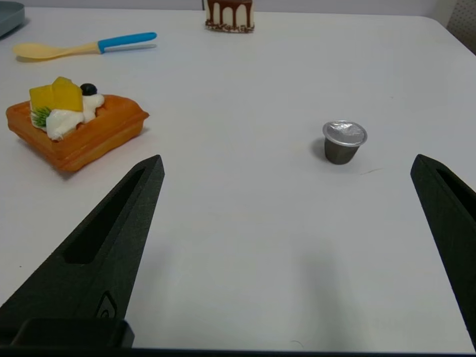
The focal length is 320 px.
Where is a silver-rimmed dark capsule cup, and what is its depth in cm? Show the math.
Position in the image: (344, 141)
Opposite edges: (343, 120), (347, 163)
Size in pixels = √((347 − 343)² + (163 − 120)²) = 43 px
Real size ≈ 3.8 cm
Depth = focal length × real size / size in pixels = 320 × 3.8 / 43 = 28.3 cm
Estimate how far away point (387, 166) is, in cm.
28.9
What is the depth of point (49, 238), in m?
0.224
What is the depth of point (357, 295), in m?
0.199
